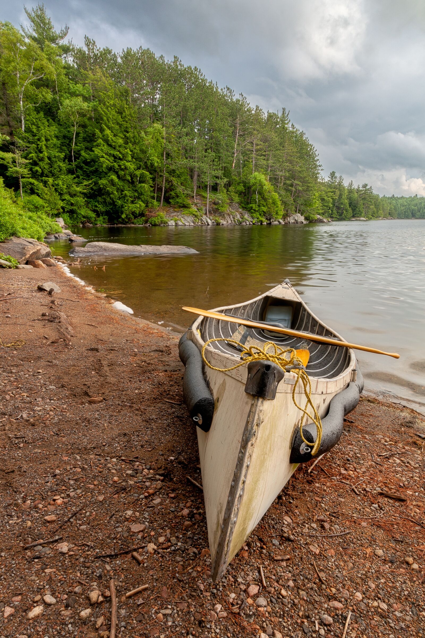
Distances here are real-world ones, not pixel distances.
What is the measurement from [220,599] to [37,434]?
2231mm

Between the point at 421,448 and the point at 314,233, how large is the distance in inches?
1517

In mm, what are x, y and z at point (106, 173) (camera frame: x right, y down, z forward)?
(-12032, -16560, 34938)

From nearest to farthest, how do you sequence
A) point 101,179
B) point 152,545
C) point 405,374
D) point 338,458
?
point 152,545 → point 338,458 → point 405,374 → point 101,179

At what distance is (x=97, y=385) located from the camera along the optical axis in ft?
13.6

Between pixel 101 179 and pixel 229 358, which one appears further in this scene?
pixel 101 179

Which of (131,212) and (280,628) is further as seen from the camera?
(131,212)

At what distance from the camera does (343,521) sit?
8.14 feet

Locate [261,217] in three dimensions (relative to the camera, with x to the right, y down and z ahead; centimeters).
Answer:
(854, -1770, 5384)

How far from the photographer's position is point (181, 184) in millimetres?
44281

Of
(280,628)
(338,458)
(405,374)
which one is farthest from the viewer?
(405,374)

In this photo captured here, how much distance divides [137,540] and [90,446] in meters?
1.15

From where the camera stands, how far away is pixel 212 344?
4.20 metres

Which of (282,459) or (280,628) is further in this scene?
(282,459)

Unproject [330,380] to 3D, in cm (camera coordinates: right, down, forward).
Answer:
(111, 58, 291)

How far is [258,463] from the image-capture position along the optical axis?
2.00 m

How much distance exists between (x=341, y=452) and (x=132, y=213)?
38.1 metres

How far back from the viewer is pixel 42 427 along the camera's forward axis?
317 cm

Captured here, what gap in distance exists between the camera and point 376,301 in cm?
973

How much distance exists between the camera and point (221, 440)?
7.20 ft

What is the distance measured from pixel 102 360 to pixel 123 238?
20545 millimetres

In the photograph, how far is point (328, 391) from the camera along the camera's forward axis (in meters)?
2.92

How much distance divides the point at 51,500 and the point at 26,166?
115 ft
